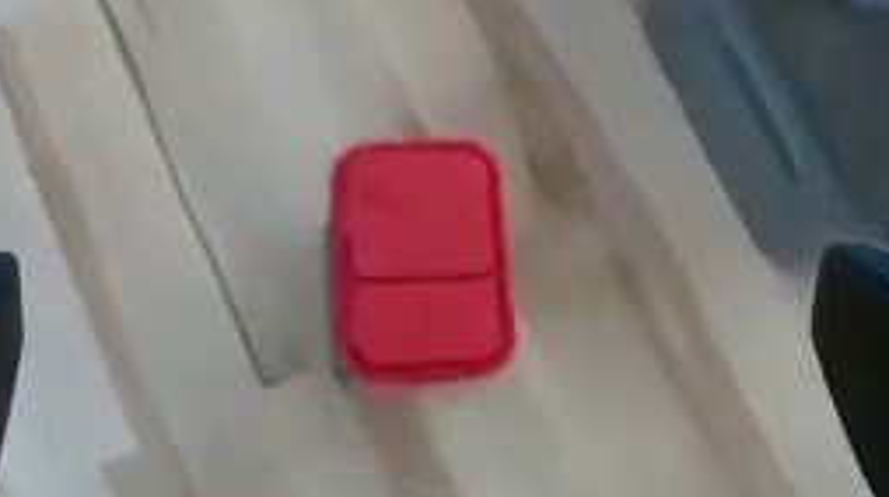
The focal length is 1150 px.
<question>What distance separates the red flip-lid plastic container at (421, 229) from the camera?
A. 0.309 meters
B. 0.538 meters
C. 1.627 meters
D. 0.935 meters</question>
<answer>A</answer>
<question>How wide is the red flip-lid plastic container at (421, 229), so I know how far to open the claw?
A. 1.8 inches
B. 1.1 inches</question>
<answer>A</answer>
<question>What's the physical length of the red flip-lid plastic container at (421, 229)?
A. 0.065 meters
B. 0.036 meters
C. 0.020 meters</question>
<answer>A</answer>
